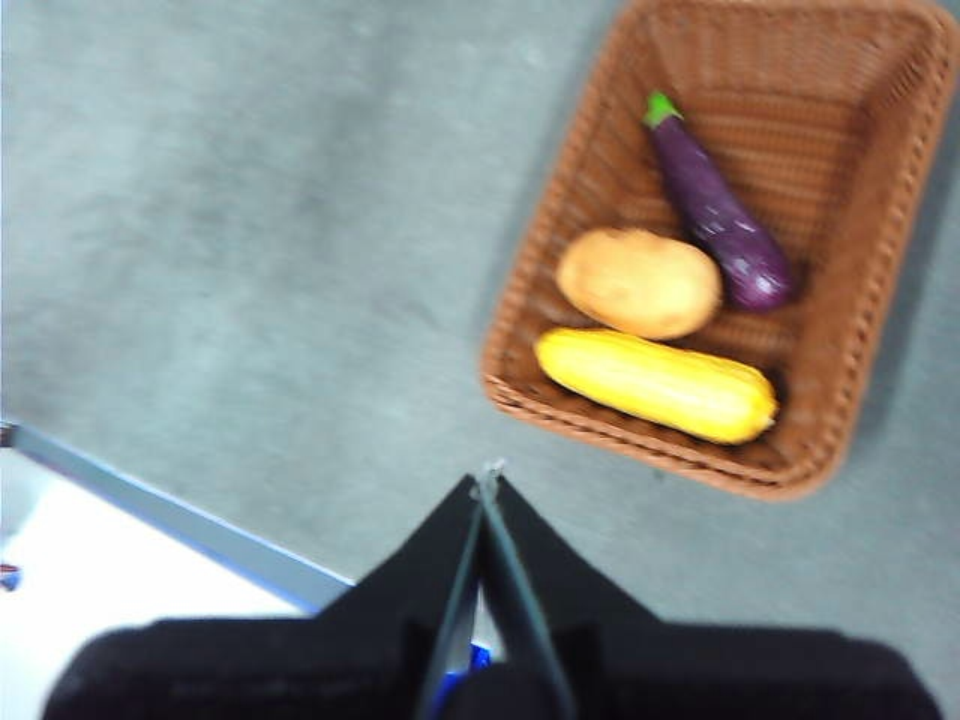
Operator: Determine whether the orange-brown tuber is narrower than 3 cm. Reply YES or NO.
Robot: NO
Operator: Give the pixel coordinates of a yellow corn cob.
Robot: (x=656, y=386)
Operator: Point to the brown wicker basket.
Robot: (x=750, y=90)
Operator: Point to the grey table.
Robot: (x=227, y=224)
